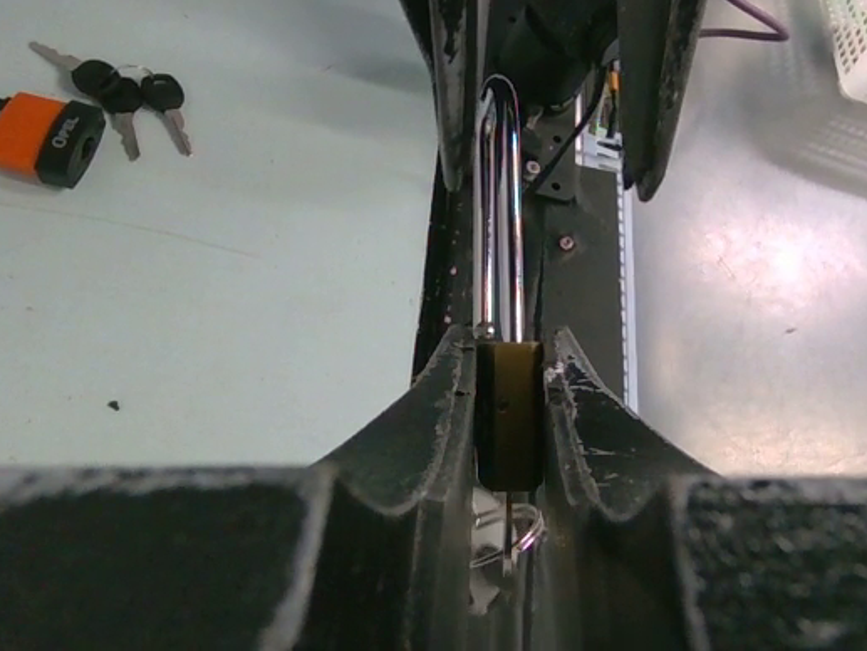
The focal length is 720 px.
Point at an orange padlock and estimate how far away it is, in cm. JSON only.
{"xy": [44, 135], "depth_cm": 36.7}
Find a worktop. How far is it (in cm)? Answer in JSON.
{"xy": [143, 334], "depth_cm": 36.4}
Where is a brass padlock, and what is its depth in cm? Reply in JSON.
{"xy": [508, 408], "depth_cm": 11.8}
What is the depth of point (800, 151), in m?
0.628
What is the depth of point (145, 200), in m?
0.395
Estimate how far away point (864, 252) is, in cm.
60.2
